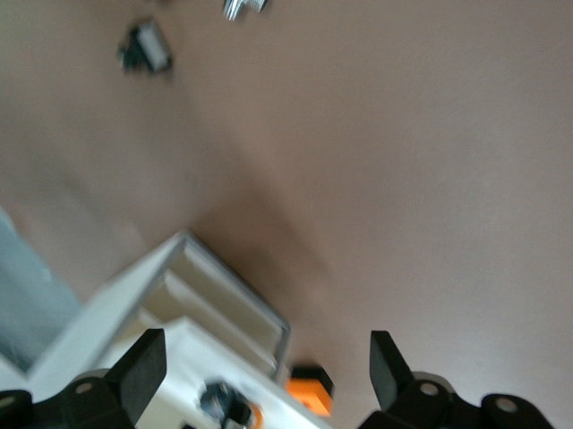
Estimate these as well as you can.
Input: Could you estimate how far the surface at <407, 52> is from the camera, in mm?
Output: 337
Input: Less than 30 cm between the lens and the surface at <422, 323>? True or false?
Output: False.
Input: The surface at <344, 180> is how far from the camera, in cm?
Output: 44.4
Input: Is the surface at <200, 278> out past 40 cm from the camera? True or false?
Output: True.
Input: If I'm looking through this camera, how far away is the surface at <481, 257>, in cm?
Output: 45.6
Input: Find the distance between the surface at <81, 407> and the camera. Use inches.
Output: 3.9
